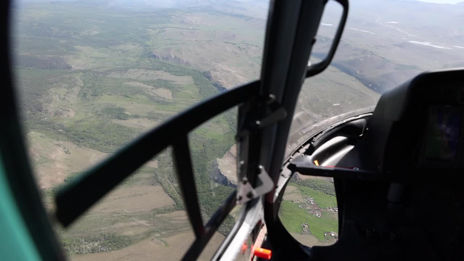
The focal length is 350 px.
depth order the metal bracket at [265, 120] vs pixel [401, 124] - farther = pixel [401, 124]
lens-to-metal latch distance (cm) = 87.9
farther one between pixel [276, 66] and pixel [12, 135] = pixel [276, 66]
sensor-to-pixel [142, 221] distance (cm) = 91.8
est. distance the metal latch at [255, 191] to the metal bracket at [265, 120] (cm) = 19.7
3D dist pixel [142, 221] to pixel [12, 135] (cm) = 58.7
